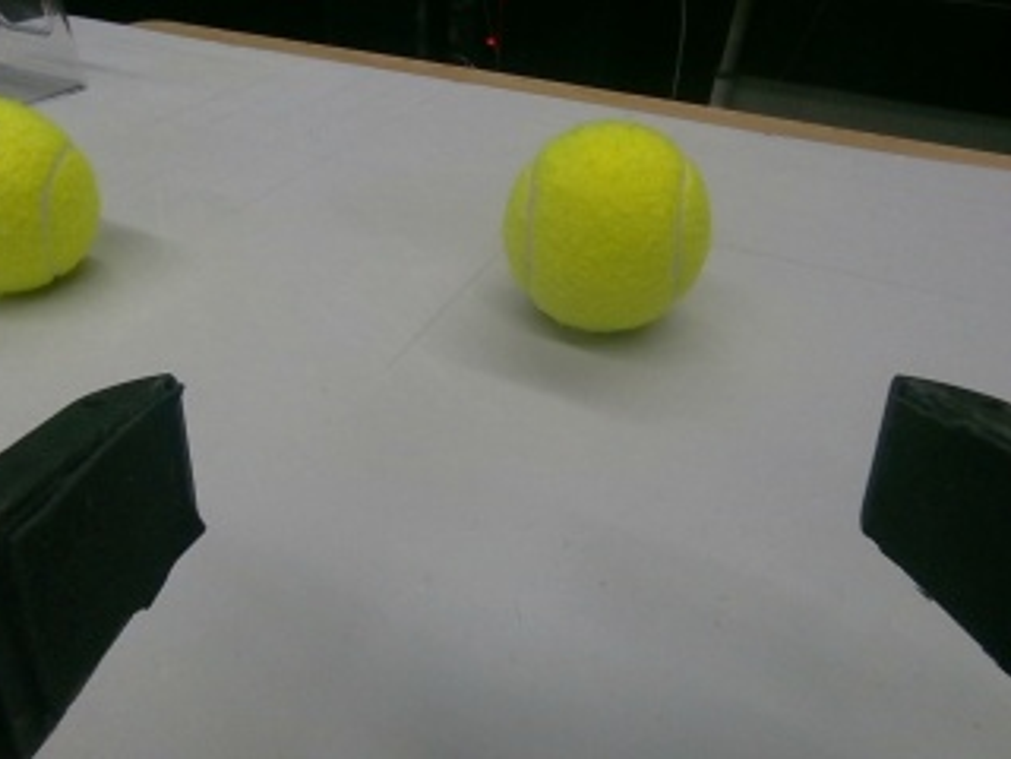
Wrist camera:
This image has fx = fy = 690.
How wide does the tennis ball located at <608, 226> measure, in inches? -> roughly 2.4in
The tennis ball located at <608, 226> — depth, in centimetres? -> The tennis ball located at <608, 226> sits about 19.2cm away.
